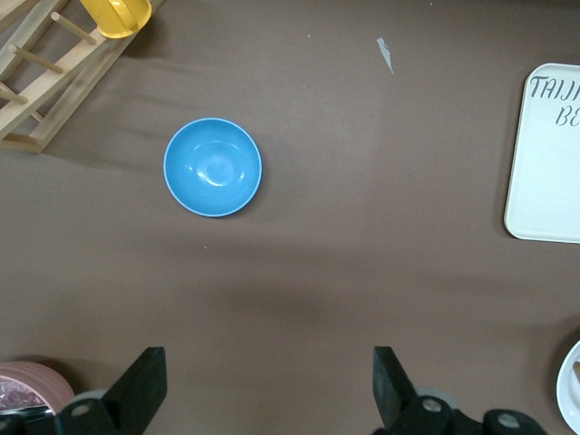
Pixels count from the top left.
What's the distance from my viewpoint to the blue bowl (inches)? Round it. Say it as you would aloud.
=> Twenty inches.
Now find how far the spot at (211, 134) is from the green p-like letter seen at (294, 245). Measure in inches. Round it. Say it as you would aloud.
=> Green p-like letter not visible.
